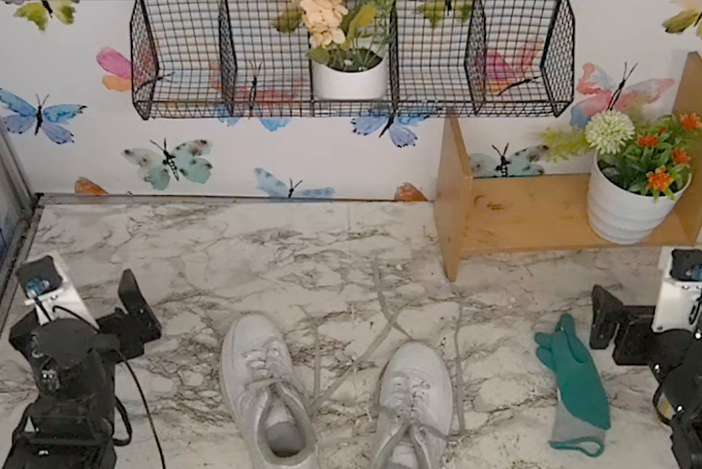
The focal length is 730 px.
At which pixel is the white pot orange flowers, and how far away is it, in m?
(639, 168), 0.999 m
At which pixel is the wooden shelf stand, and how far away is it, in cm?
(479, 215), 113.0 cm
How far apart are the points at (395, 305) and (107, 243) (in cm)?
47.4
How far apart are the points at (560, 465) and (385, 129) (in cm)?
56.2
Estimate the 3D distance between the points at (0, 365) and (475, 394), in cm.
66.8
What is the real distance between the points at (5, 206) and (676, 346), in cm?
104.1
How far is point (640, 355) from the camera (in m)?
0.81
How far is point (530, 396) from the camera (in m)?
1.00
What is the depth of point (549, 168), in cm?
120.8
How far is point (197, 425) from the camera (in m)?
0.97
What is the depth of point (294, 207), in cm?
123.8
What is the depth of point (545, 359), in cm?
102.2
